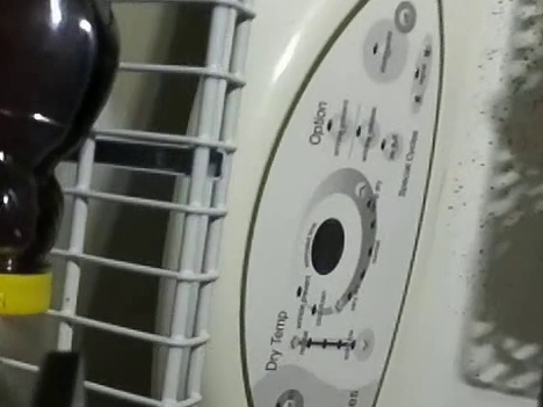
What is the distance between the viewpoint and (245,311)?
48.4 cm

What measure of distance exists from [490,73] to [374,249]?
13.9cm

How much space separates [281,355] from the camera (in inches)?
19.81

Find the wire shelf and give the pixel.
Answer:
[209, 255]

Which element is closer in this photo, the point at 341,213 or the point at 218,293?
the point at 218,293

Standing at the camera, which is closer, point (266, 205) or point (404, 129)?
point (266, 205)

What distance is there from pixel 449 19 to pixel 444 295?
17.5 centimetres

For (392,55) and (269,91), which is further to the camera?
(392,55)

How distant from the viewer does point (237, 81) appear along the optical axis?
12.78 inches

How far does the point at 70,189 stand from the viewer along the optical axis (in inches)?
13.18

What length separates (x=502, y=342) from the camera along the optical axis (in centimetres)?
56.7

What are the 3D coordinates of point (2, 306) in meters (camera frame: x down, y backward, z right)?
(0.037, -0.299, -0.098)

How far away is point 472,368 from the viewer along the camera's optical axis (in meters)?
0.572

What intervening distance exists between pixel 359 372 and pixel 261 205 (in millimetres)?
139

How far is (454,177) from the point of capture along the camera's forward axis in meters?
0.580

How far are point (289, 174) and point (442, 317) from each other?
164 millimetres

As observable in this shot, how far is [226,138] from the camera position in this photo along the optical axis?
330 mm

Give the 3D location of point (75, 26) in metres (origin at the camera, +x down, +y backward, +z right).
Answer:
(-0.061, -0.294, -0.068)
